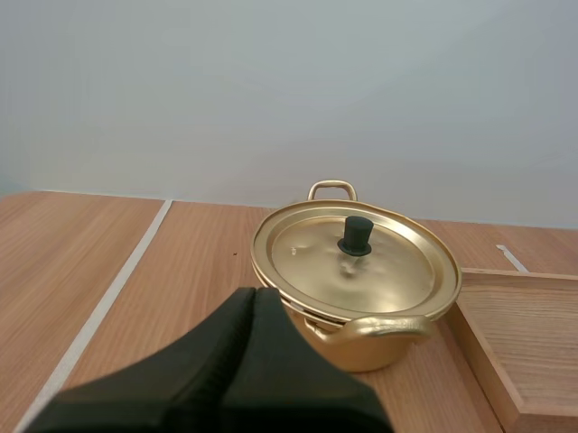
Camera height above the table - 232 mm.
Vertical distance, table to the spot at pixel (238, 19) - 230 mm.
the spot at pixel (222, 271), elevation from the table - 0 mm.
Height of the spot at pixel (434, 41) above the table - 229 mm.
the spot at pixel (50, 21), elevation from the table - 210 mm.
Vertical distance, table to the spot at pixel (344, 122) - 128 mm.
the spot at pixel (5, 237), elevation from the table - 0 mm.
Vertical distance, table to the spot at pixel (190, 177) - 37 mm.
